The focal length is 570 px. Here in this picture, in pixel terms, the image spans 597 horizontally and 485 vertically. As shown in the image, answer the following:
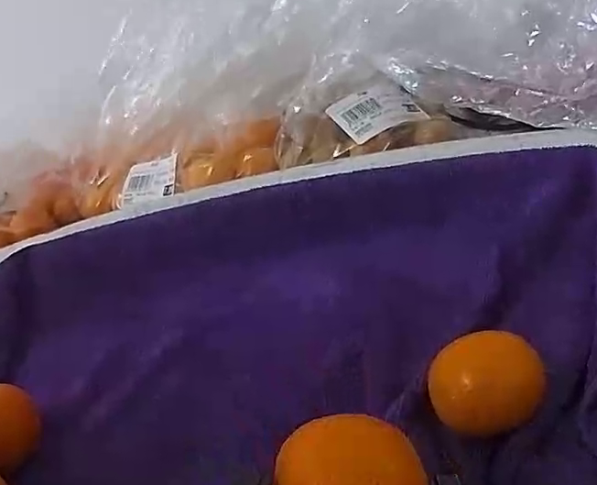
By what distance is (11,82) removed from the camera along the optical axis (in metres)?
0.46

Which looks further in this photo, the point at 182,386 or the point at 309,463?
the point at 182,386

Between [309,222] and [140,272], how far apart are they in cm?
9.7

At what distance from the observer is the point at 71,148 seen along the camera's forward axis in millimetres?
468

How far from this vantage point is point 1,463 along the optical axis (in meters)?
0.20

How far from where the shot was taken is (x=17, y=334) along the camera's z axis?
29.1 cm

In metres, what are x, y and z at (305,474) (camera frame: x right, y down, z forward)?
(0.001, 0.045, 0.104)

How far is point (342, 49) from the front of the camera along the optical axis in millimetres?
341

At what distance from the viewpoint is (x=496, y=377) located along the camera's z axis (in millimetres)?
144

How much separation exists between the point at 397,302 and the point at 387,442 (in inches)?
4.22

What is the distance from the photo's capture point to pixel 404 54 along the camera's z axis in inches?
12.14

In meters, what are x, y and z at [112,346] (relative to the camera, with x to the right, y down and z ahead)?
(-0.091, 0.047, 0.261)

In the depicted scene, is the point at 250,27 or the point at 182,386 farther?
the point at 250,27

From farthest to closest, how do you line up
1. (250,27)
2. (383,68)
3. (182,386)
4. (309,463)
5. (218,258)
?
(250,27)
(383,68)
(218,258)
(182,386)
(309,463)

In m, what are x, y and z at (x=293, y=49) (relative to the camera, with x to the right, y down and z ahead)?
(-0.005, -0.136, 0.380)

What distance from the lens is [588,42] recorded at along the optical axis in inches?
9.67

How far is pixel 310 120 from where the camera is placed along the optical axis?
340 millimetres

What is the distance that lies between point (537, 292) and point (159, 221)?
194 mm

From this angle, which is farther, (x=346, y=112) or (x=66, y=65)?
(x=66, y=65)

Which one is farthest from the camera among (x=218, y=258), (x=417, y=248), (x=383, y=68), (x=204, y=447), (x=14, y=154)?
(x=14, y=154)

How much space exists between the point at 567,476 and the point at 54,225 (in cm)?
40.9

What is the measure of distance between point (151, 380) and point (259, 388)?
5.5cm

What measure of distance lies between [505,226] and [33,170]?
0.40 metres
